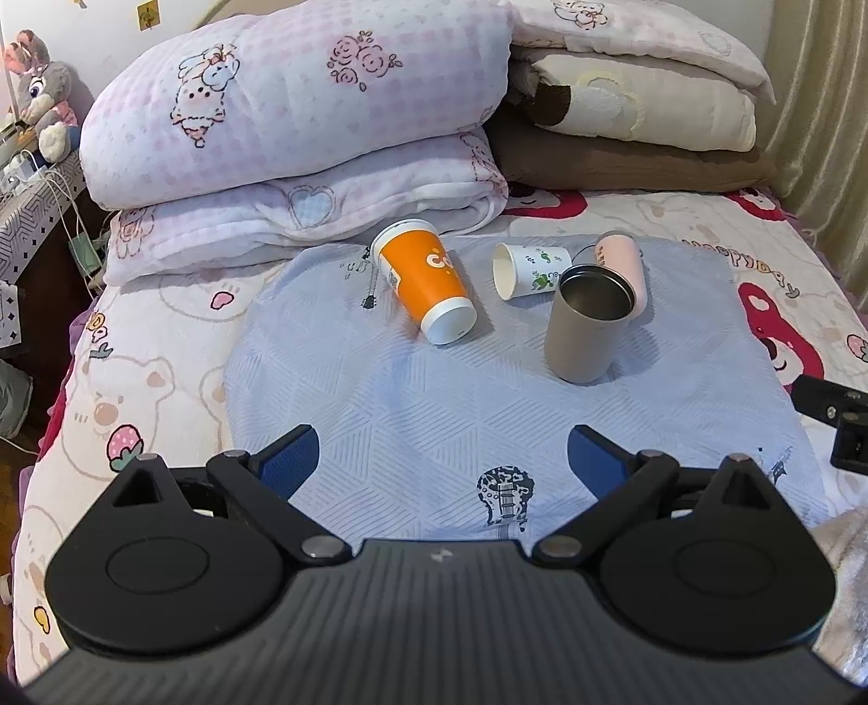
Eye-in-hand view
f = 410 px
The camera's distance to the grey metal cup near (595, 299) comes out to 37.2cm.
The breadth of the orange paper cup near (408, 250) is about 6.8cm.
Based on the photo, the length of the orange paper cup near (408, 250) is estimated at 15.4cm.
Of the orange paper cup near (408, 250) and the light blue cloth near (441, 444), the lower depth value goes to the light blue cloth.
